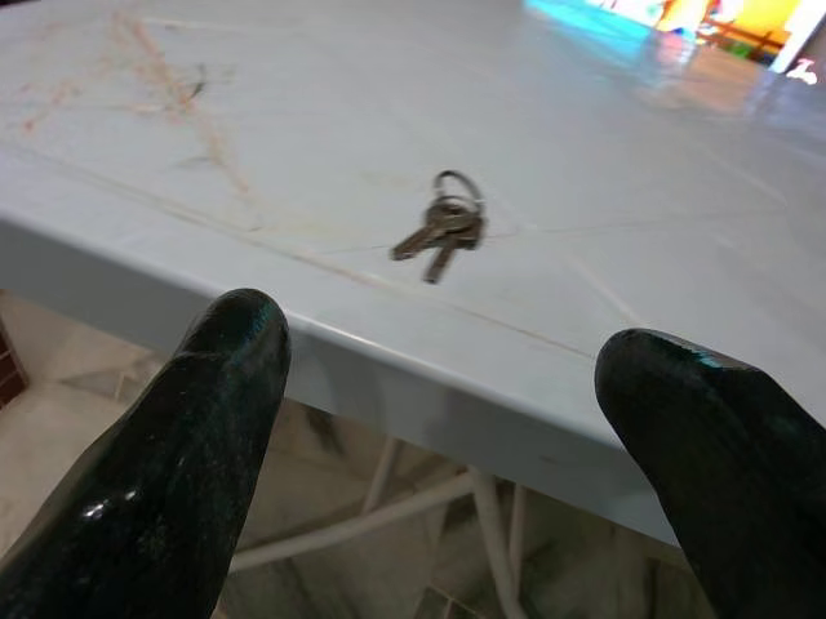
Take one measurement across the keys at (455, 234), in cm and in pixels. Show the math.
Physical size ≈ 2.6 cm
Edge pixels: (424, 216), (476, 247)
Apparent size = sqrt((476 - 424)^2 + (247 - 216)^2) = 61 px
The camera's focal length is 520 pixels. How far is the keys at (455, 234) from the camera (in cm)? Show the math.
Depth = focal length * physical size / apparent size = 520 * 2.6 / 61 = 22.2 cm
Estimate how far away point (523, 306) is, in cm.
20.1
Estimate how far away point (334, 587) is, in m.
0.785
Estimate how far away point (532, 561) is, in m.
0.849
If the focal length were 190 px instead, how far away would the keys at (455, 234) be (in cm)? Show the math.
Depth = focal length * physical size / apparent size = 190 * 2.6 / 61 = 8.1 cm
